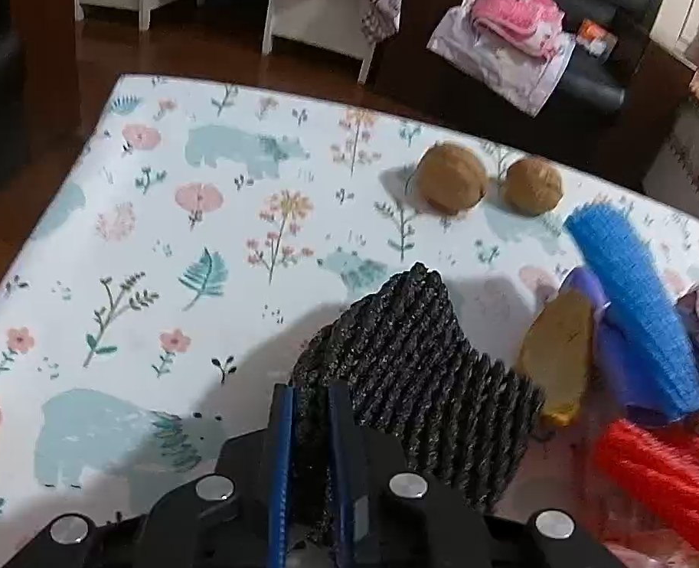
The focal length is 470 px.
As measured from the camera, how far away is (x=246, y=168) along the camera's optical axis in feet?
0.77

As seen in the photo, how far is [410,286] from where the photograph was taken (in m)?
0.17

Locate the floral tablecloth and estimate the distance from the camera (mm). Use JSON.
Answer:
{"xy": [164, 251], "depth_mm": 188}

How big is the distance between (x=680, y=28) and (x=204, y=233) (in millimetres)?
2061

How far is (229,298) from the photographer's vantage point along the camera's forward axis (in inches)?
7.12

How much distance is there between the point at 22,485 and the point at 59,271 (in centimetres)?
8.7

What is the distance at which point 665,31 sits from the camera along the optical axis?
1.37 m

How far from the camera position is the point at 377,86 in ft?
4.62

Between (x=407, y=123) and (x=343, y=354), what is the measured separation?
19.1 cm

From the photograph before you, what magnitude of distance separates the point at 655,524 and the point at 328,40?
5.148ft

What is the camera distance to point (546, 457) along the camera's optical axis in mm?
167

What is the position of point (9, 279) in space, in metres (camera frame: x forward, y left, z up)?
(0.149, 0.132, 0.001)

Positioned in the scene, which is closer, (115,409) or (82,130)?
(115,409)

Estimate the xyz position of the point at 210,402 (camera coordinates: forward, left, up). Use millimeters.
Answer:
(151, 46, -40)

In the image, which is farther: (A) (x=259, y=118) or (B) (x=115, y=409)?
(A) (x=259, y=118)

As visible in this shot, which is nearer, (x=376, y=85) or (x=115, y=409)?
(x=115, y=409)

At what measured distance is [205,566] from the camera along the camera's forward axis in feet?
0.21

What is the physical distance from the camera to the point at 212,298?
0.587 ft

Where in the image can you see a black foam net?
[420,377]
